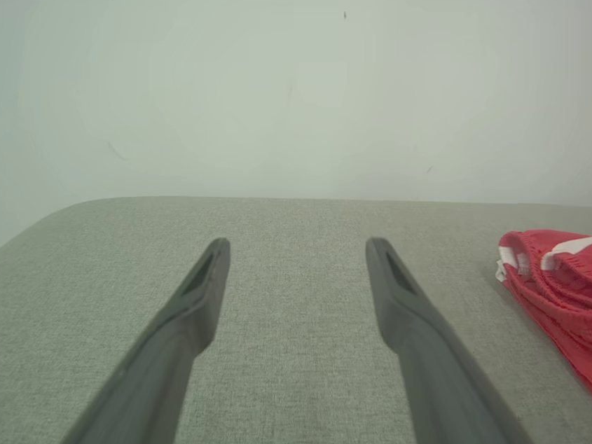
Query: How far is it from the spot at [263, 115] over to the spot at [432, 192] (mm)? Roughly is fine. Format: JSON
Result: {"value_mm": 358}
Query: How far is it from the spot at [295, 164] over to the spot at [177, 64] (mm)? Roughly is fine. Format: JSON
Result: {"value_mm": 261}
Query: How far is it from the spot at [220, 157] over to the spot at [471, 187] (mm)? Roughly is fine. Format: JSON
Result: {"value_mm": 490}
Query: I'd like the distance from the camera to the spot at [177, 64]. Answer in mm. Roughly is fine. Format: JSON
Result: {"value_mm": 575}
Query: From the camera, how far is the spot at [138, 24] (mm)? Roughly is fine. Format: JSON
Result: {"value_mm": 550}
Query: Give me the range from the camera to the spot at [220, 157]. Answer in mm. Roughly is fine. Format: JSON
Result: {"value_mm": 639}
Query: How far off is the spot at [432, 192] from whoever took this picture (mm)? Roughly is fine. Format: JSON
Result: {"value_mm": 674}
Query: Tell me how far into the scene the spot at [263, 115] sits, measured from the camera. Answer in mm. Roughly is fine. Format: JSON
Result: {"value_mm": 610}
